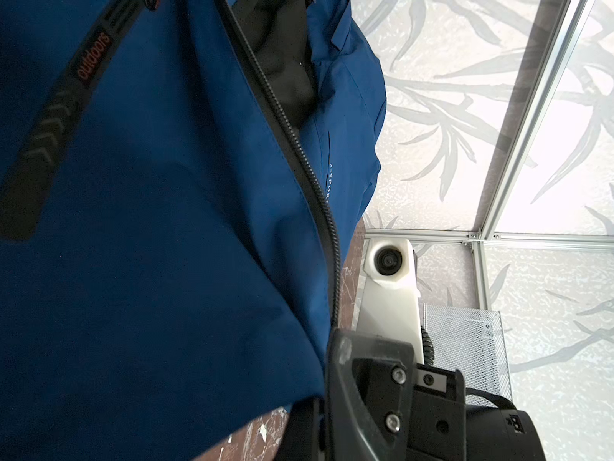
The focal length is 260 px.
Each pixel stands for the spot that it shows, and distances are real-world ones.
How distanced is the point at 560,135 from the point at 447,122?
0.767 feet

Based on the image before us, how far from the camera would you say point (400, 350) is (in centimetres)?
14.0

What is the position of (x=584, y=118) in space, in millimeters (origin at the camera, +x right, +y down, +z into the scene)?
(560, -211, 484)

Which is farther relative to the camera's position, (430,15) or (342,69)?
(430,15)

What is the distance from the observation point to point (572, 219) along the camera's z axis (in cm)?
68.2

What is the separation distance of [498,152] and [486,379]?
526 millimetres

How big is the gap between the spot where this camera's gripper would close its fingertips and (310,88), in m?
0.361

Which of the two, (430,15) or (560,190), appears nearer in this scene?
(430,15)

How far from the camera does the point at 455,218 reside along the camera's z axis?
2.638ft

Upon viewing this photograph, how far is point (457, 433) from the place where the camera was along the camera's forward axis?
13.3 centimetres

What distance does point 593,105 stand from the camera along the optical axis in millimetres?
463

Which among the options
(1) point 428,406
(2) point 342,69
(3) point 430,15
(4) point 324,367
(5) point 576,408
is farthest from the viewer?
(5) point 576,408

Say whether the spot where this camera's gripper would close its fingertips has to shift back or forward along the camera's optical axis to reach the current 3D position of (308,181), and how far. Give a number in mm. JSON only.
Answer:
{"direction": "forward", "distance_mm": 19}

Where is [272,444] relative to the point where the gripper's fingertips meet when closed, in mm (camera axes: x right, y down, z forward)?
(-50, 216, 254)

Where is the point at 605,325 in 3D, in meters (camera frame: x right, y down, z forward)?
(0.771, 0.229, 0.617)

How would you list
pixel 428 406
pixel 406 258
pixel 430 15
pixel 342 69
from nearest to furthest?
pixel 428 406
pixel 406 258
pixel 342 69
pixel 430 15

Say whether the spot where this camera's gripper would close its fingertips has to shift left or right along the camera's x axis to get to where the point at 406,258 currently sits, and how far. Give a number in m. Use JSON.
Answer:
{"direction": "right", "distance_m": 0.067}

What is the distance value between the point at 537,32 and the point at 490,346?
64.6cm

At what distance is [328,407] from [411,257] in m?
0.135

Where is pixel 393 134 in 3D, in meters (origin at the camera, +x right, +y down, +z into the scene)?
(0.218, -0.224, 0.631)

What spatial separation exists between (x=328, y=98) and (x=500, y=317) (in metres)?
0.701

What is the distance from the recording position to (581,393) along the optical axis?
57.3 centimetres

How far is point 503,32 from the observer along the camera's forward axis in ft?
1.378

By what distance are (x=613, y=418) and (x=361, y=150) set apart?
79.5 centimetres

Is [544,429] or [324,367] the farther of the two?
[544,429]

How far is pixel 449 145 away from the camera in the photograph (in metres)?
0.614

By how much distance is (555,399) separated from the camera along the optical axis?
58.4 centimetres
